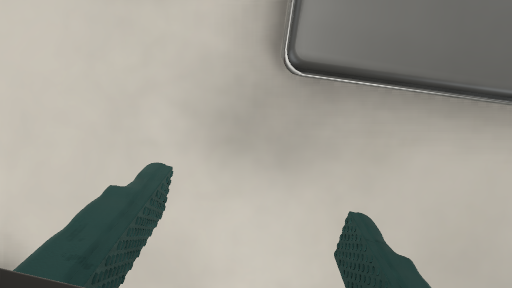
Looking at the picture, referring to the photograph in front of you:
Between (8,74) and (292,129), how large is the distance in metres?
0.189

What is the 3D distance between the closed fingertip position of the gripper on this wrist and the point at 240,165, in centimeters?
9.1

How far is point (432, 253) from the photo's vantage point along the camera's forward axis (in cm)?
28.6

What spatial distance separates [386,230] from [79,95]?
22.9 cm

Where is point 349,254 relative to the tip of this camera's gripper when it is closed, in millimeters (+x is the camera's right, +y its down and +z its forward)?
(39, 14, -18)

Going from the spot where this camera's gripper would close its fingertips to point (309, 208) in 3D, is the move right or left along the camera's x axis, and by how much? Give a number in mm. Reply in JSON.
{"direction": "right", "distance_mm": 38}

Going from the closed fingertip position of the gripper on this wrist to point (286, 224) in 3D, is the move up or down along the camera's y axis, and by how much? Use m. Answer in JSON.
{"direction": "down", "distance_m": 0.026}

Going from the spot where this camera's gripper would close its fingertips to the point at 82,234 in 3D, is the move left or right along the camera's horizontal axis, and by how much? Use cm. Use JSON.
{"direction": "left", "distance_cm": 4.6}

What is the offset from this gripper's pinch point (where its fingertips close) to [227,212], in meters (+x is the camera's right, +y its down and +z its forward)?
(-0.020, 0.017, 0.097)

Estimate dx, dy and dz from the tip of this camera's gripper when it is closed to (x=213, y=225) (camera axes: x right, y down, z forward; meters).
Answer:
(-0.030, 0.026, 0.100)

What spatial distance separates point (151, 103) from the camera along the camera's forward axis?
0.263 m

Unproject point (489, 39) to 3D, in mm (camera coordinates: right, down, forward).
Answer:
(145, -65, 247)

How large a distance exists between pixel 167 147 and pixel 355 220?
146 mm

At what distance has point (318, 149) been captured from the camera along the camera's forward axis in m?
0.269

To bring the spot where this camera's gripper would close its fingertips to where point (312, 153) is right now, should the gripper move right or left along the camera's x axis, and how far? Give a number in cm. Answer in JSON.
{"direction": "right", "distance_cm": 3.8}

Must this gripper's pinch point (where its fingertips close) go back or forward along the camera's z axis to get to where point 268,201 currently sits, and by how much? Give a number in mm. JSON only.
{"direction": "forward", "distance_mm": 95}

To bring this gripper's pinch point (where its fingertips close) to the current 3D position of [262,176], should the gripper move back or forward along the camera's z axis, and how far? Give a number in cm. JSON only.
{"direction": "forward", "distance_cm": 9.1}

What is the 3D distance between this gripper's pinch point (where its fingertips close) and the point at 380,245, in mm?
58

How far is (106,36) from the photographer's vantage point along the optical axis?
0.254 meters

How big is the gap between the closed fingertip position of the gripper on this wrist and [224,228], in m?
0.106
